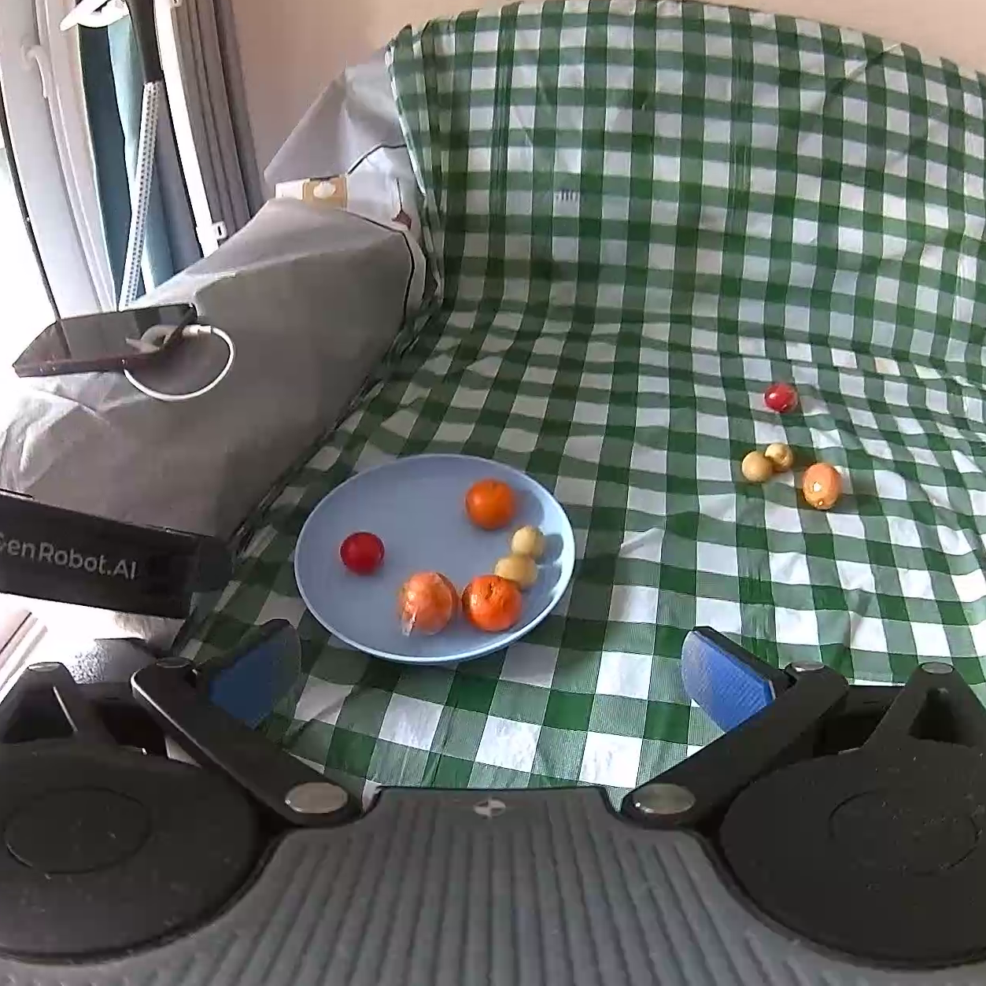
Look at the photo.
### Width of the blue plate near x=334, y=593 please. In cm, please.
around 19.6 cm

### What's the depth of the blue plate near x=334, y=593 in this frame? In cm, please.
around 38.9 cm

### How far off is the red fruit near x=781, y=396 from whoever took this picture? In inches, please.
around 21.4 in

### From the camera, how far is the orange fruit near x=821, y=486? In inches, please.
around 17.5 in

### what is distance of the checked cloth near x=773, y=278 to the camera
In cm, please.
around 63.6 cm

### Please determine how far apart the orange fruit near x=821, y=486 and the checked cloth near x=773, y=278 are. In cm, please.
around 33.0 cm

